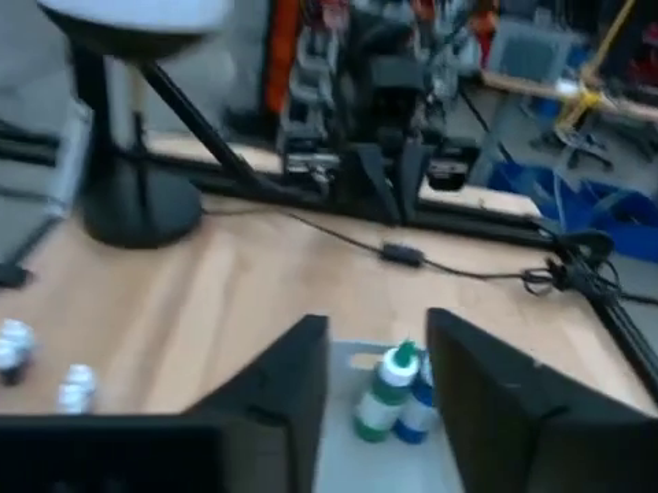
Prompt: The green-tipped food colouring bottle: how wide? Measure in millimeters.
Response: 30 mm

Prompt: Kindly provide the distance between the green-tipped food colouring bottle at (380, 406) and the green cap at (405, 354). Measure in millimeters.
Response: 52 mm

